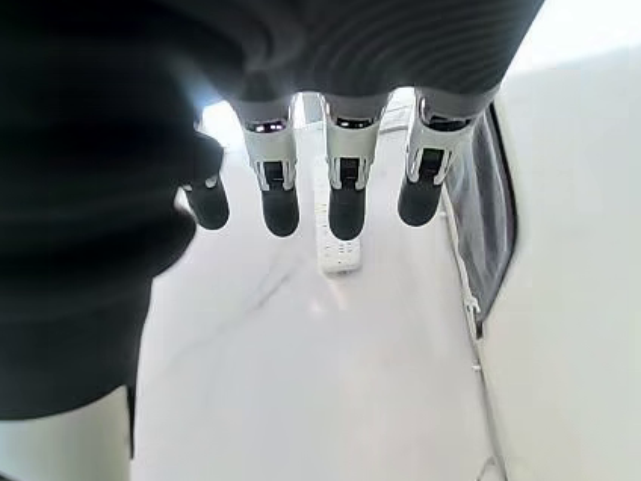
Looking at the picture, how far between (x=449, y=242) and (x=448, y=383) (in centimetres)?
22.9

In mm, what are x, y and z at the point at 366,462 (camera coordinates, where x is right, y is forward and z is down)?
(69, 672, 329)

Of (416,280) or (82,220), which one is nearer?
(82,220)

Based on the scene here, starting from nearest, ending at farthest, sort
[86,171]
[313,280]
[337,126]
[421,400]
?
1. [86,171]
2. [337,126]
3. [421,400]
4. [313,280]

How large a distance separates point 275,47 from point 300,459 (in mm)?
717

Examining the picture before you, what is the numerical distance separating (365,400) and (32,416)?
0.695m

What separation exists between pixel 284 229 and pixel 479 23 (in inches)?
4.98

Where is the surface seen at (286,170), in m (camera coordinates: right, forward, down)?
(-0.012, 0.176, -0.025)

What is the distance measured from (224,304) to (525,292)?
0.562m

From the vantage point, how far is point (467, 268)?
58.2cm

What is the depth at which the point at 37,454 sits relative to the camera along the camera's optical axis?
64mm

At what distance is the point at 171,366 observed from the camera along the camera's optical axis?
31.95 inches

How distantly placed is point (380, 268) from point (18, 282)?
2.482ft

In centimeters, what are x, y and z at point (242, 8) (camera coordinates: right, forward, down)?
(-1.0, 6.7, -3.0)

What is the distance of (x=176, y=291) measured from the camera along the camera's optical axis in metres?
0.876

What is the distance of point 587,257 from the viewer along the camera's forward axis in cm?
28.0

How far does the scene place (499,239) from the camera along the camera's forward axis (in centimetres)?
41.5

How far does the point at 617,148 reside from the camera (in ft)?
0.759

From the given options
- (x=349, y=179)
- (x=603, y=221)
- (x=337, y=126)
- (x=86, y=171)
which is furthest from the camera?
(x=603, y=221)

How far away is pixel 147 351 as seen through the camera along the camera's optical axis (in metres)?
0.834

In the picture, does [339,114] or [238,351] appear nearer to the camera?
[339,114]

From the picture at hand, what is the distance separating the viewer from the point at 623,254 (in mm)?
239

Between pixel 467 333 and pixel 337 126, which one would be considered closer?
pixel 337 126
